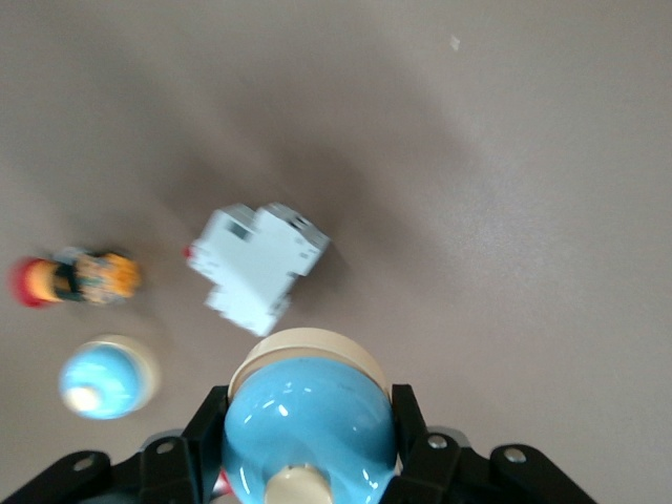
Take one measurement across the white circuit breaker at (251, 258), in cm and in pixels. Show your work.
True size ≈ 6.5 cm
Endpoints: (205, 228), (291, 285)
Size in pixels = sqrt((291 - 205)^2 + (285 - 228)^2) = 103 px
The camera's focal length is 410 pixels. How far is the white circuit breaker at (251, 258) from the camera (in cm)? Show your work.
Distance from the camera = focal length * true size / size in pixels = 410 * 6.5 / 103 = 25.9 cm
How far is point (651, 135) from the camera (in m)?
0.231
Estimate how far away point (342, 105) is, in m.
0.256
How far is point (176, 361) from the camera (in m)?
0.324
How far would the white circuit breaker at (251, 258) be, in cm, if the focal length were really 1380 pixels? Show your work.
Distance from the camera = focal length * true size / size in pixels = 1380 * 6.5 / 103 = 87.1 cm
